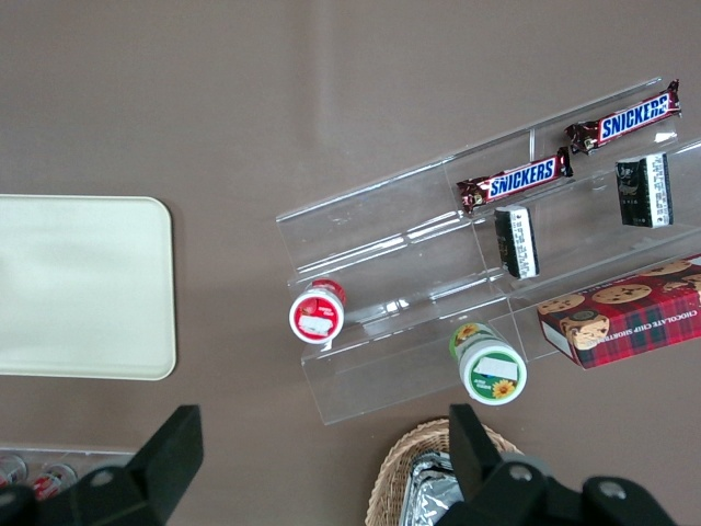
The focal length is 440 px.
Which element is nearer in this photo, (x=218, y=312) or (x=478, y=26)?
(x=478, y=26)

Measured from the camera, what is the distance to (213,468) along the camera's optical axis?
2.094ft

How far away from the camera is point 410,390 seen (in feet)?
1.639

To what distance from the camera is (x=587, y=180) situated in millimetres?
538

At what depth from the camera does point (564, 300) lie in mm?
432

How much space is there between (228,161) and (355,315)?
0.867ft

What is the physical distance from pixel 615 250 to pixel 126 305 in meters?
0.656

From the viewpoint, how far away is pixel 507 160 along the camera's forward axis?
1.806 ft

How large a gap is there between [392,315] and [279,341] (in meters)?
0.161

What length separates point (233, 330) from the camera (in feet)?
1.984

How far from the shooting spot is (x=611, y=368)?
580mm

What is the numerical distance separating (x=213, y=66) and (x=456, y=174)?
341 millimetres

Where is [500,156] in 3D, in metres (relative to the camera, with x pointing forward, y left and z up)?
(0.550, -0.180, 0.131)

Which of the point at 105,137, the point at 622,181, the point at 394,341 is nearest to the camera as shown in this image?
the point at 622,181

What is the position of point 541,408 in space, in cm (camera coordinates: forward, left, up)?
(59.2, -25.0, -20.1)

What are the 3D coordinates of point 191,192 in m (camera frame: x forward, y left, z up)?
(0.584, 0.223, 0.091)

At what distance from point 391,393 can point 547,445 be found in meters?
0.263

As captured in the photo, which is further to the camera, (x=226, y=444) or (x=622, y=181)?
(x=226, y=444)

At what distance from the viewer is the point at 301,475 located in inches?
24.75

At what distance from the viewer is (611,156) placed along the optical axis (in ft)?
1.765

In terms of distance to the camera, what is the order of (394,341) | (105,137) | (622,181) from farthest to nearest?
(105,137) → (394,341) → (622,181)

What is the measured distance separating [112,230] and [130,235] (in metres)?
0.027

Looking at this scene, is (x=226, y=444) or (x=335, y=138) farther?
(x=226, y=444)
